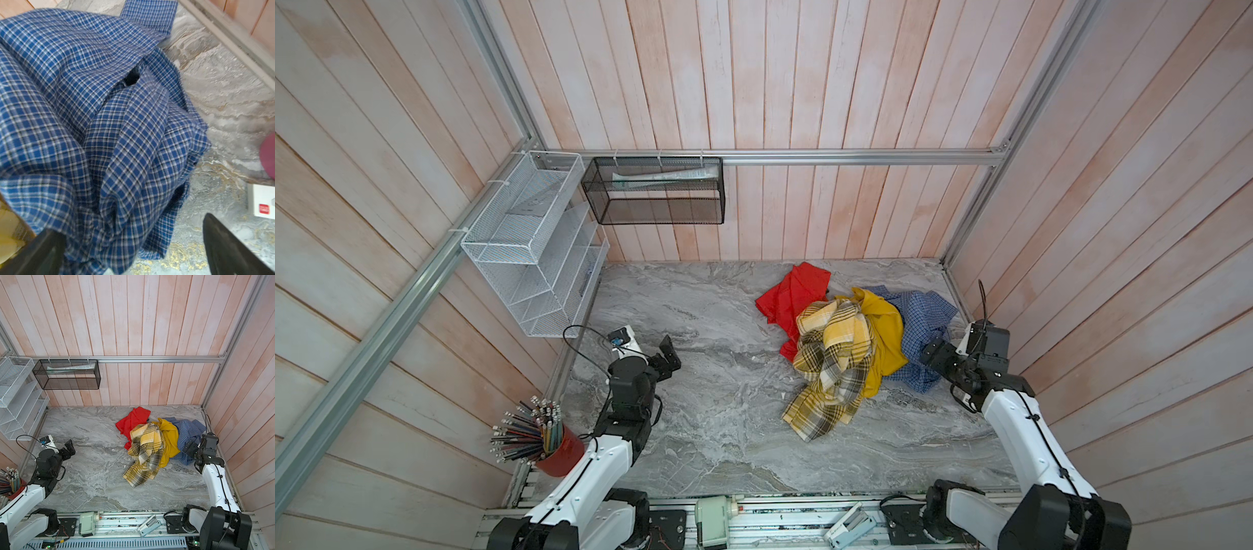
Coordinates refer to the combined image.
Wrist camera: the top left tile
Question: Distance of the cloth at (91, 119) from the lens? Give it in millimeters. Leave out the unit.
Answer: 130

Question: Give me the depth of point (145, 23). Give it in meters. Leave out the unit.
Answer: 0.262

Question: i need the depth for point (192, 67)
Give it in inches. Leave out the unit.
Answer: 9.1

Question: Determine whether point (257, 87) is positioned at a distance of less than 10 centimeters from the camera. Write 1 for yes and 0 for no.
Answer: 0

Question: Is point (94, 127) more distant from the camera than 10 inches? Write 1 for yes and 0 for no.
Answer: 0

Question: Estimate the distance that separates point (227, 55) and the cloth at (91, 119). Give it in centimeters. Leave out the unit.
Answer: 21.1

